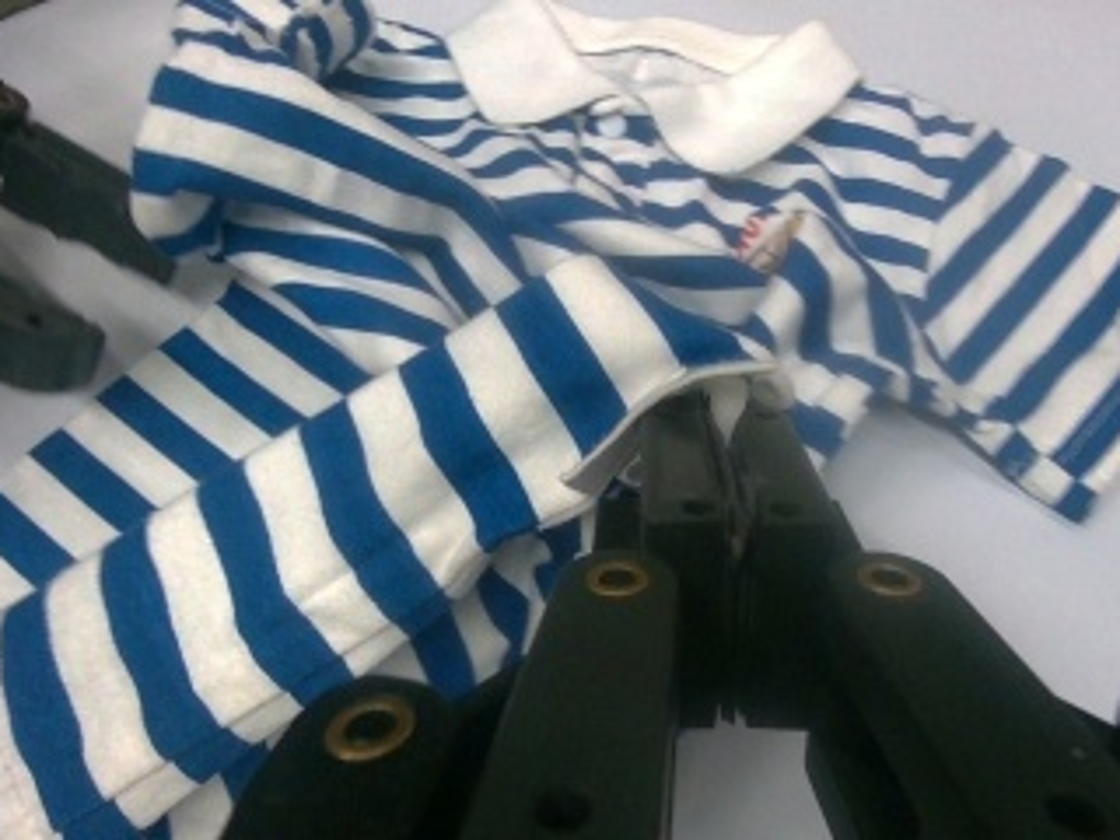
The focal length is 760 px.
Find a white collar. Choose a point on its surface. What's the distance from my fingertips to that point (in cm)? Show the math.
Where the fingertips would meet: pixel (691, 463), depth ≈ 11.2 cm
White collar: pixel (729, 117), depth ≈ 24.3 cm
Ahead = object depth - fingertip depth = 24.3 - 11.2 = 13.1 cm
Right of the fingertips ≈ 2.3 cm
Down from the fingertips ≈ -10.3 cm
Distance = √(ahead² + right² + down²) = √(13.1² + 2.3² + (-10.3)²) = 16.8 cm
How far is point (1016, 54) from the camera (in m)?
0.28
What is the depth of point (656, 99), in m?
0.24
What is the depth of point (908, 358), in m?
0.18
